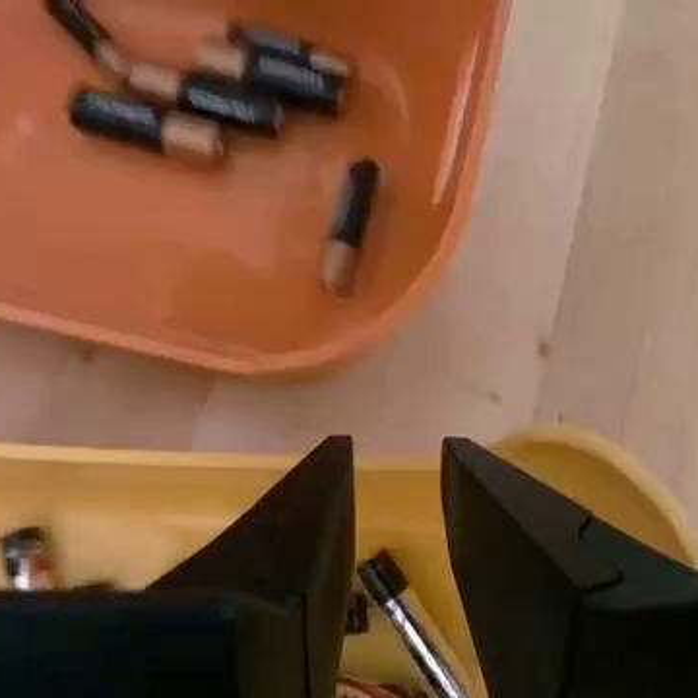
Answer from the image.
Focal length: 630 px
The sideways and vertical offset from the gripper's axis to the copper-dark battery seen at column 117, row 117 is 82 mm to the left and 59 mm up.
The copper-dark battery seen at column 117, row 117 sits 148 mm from the gripper's fingertips.
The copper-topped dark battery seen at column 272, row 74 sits 139 mm from the gripper's fingertips.
